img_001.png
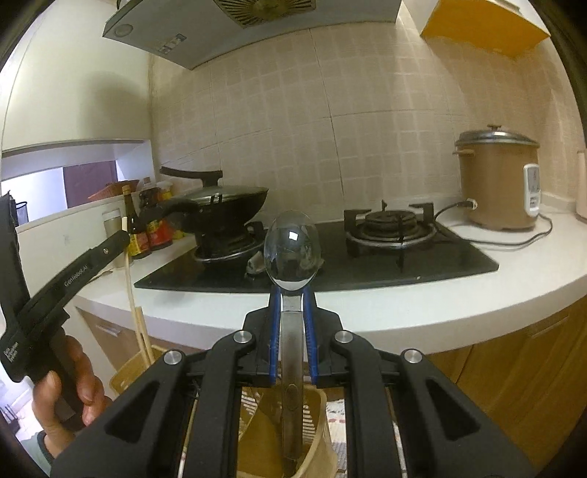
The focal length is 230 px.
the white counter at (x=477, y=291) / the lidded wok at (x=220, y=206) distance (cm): 49
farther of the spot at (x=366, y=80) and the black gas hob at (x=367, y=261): spot at (x=366, y=80)
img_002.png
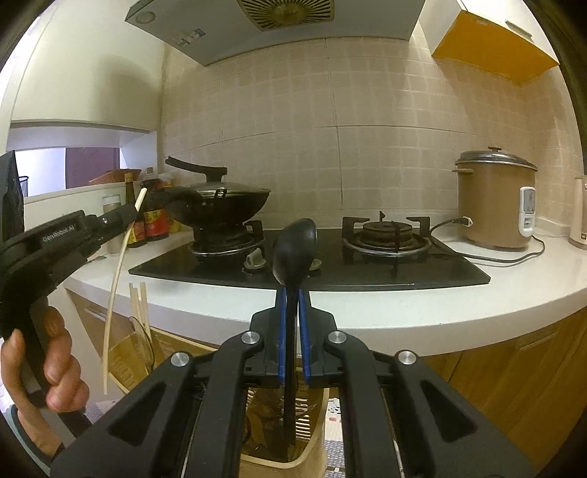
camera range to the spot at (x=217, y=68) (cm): 74
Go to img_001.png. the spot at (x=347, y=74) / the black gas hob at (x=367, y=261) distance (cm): 67
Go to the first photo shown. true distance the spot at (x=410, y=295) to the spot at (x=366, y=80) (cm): 73
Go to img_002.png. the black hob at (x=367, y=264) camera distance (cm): 39
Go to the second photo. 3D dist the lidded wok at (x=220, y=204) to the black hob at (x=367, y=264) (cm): 33
